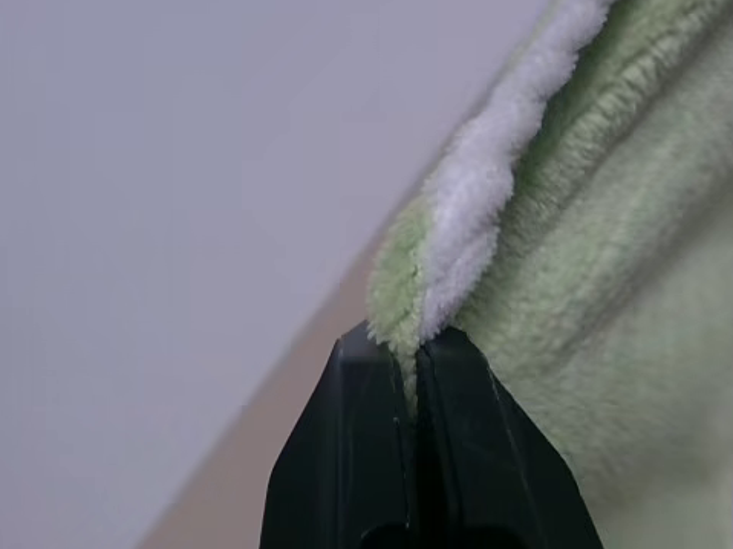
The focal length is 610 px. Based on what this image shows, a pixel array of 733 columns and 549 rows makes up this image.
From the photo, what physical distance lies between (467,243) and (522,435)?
2.6 centimetres

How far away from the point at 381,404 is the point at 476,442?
0.040 feet

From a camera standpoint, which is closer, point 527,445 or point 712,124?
point 527,445

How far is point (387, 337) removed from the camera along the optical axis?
0.270 ft

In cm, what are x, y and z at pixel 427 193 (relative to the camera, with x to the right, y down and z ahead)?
(0.8, -1.1, 8.2)

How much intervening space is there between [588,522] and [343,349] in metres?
0.035

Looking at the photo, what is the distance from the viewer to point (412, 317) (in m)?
0.081

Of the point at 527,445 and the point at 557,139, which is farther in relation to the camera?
the point at 557,139

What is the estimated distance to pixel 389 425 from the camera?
6.9cm

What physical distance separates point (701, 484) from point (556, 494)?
98 mm

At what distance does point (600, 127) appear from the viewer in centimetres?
9.2

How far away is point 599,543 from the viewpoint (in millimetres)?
61

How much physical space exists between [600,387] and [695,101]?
0.050m

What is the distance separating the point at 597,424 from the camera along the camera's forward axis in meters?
0.107

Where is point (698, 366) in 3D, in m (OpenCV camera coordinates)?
(0.066, 0.018, 0.122)

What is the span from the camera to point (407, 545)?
62 mm

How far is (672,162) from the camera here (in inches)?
3.97

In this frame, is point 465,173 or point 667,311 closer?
point 465,173

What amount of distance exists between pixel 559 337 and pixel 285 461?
0.174 feet

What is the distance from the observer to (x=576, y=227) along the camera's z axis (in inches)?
3.89

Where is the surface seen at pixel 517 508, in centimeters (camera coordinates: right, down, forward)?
(1.5, 2.4, 6.1)
